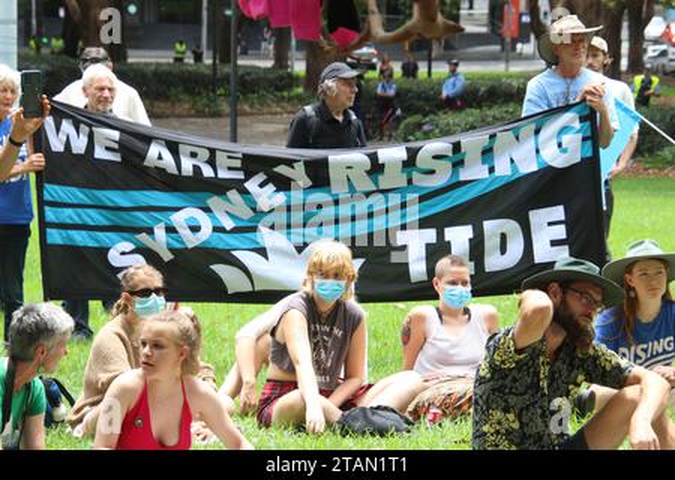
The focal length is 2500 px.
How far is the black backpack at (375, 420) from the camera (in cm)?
1207.7
